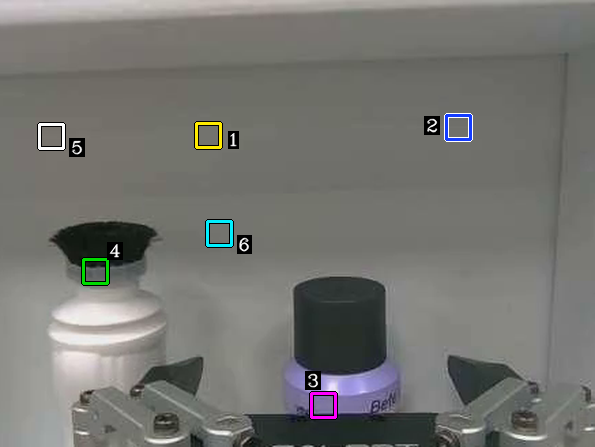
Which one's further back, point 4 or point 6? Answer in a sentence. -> Seen from the camera, of point 4 and point 6 the further one is point 6.
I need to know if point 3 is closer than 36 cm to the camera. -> yes
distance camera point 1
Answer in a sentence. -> The estimated depth of point 1 from the camera is 21.7 cm.
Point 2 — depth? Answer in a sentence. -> Seen from the camera, point 2 lies at a depth of 21.6 cm.
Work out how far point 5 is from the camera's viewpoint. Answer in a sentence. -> From the lens, point 5 is about 21.9 cm away.
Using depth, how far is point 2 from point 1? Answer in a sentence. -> The distance from point 2 to point 1 is 10.1 cm.
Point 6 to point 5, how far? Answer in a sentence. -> From point 6 to point 5 it is 7.9 cm.
